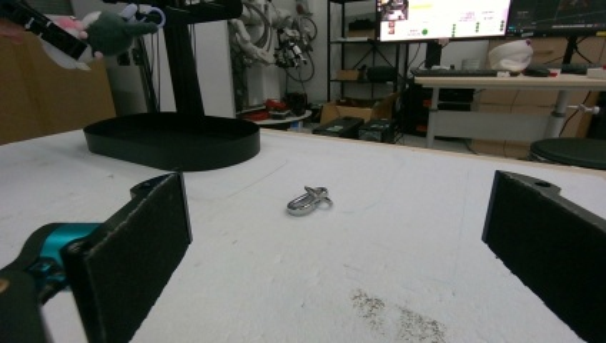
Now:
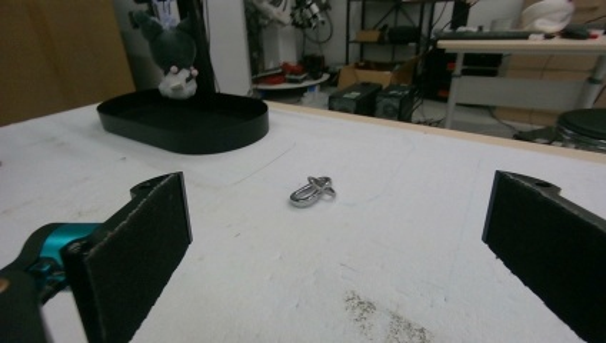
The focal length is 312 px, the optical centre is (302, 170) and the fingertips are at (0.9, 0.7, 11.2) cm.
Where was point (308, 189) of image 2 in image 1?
[304, 199]
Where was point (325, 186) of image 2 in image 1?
[322, 196]
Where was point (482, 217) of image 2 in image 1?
[481, 218]
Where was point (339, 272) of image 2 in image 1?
[343, 272]
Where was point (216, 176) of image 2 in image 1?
[209, 190]
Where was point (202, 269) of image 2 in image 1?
[199, 274]
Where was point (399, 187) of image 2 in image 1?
[394, 196]
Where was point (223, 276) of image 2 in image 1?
[222, 280]
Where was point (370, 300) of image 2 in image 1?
[378, 297]
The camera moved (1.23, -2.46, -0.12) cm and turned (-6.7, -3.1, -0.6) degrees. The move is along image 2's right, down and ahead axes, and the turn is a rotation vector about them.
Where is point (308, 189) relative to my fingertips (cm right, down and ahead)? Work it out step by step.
Match in image 1: (304, 199)
Lens distortion: small
With the camera's turn undone = (304, 199) rotated by (6.7, 3.1, 0.6) degrees = (321, 163)
Disparity in y = 163 - 189 = -26 px
Pixels from centre = 163 - 170 = -7 px
Depth = (focal length × move down - pixels from centre × move ahead) / disparity = (312 × (-2.46) - (-7) × (-0.12)) / (-26) = (-767.52 - 0.84) / (-26) = -768.36 / (-26) = 29.6 cm
Right of the camera = (x - centre x) × depth / focal length = (308 - 302) × 29.6 / 312 = 0.6 cm
Down from the camera = (y - centre y) × depth / focal length = (189 - 170) × 29.6 / 312 = 1.8 cm
From the fingertips = (right, down, depth) - fingertips = (0.6, 1.8, 29.6) - (0.9, 0.7, 11.2) = (-0.3, 1.1, 18.4) cm
Would closing now pinch that exact spot? no
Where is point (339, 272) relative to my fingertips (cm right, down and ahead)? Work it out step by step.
Match in image 1: (343, 272)
Lens distortion: small
With the camera's turn undone = (343, 272) rotated by (6.7, 3.1, 0.6) degrees = (358, 234)
Disparity in y = 234 - 272 = -38 px
Pixels from centre = 234 - 170 = 64 px
Depth = (focal length × move down - pixels from centre × move ahead) / disparity = (312 × (-2.46) - 64 × (-0.12)) / (-38) = (-767.52 - (-7.68)) / (-38) = -759.84 / (-38) = 20.0 cm
Right of the camera = (x - centre x) × depth / focal length = (339 - 302) × 20.0 / 312 = 2.4 cm
Down from the camera = (y - centre y) × depth / focal length = (272 - 170) × 20.0 / 312 = 6.5 cm
From the fingertips = (right, down, depth) - fingertips = (2.4, 6.5, 20.0) - (0.9, 0.7, 11.2) = (1.5, 5.8, 8.8) cm
Would closing now pinch that exact spot? no
